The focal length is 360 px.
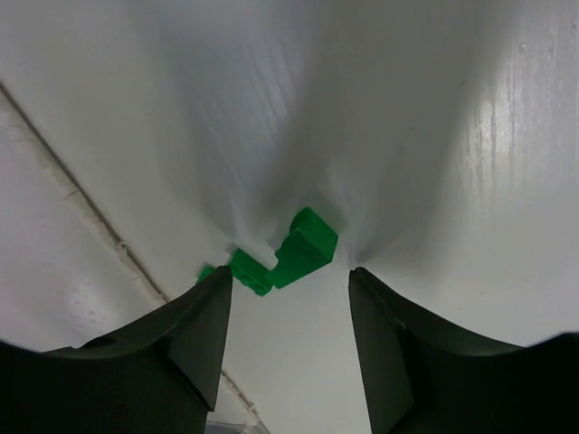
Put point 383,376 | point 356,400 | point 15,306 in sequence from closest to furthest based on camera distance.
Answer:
point 383,376 < point 356,400 < point 15,306

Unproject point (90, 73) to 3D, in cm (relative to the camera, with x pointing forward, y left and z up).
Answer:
(13.0, 7.6, 5.5)

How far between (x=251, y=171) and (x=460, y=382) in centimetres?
10.4

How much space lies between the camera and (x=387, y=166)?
0.396ft

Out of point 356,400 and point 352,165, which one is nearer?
point 352,165

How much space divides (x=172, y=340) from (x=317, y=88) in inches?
3.26

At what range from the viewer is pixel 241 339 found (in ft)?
0.704

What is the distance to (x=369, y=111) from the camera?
4.37 inches

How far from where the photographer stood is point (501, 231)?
0.124 m

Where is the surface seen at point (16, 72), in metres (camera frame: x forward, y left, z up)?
(0.139, 0.110, 0.059)

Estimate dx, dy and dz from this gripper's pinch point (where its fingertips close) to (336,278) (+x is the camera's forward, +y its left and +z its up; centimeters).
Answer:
(1.2, -2.1, -0.4)

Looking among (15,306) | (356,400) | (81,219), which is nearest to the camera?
(81,219)

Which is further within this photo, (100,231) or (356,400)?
(356,400)

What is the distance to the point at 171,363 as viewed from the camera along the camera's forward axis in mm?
75

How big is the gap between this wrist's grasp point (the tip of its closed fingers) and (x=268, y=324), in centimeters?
6.1

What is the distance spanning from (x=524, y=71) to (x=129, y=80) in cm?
12.6

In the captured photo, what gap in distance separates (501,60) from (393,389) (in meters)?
0.089

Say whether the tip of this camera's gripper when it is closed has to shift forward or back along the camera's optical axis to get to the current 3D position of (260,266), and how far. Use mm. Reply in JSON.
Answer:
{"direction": "forward", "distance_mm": 19}

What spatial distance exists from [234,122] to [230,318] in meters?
0.121

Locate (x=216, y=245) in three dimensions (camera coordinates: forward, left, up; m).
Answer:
(0.169, 0.038, -0.011)

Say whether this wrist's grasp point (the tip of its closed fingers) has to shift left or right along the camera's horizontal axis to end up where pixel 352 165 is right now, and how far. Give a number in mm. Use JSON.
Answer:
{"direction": "right", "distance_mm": 22}

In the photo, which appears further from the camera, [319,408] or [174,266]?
[319,408]

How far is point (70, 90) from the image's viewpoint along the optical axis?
137 millimetres

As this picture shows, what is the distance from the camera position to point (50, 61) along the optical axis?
0.432 feet

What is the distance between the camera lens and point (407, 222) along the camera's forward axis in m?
0.132

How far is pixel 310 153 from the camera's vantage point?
0.412 feet

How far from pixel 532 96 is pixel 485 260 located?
0.203 ft
